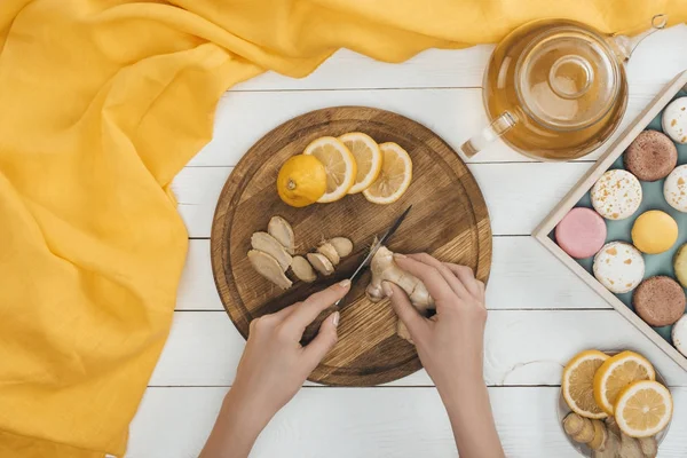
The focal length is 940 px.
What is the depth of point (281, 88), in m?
0.93
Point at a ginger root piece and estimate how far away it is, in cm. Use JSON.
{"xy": [401, 279], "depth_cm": 88.4}
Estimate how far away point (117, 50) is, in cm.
89.8
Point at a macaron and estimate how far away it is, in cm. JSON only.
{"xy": [616, 195], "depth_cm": 88.1}
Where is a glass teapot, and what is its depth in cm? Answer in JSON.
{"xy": [557, 88], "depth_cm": 82.7}
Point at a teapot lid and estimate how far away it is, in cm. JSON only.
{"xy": [567, 78], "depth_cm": 83.2}
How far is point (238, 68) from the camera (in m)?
0.91
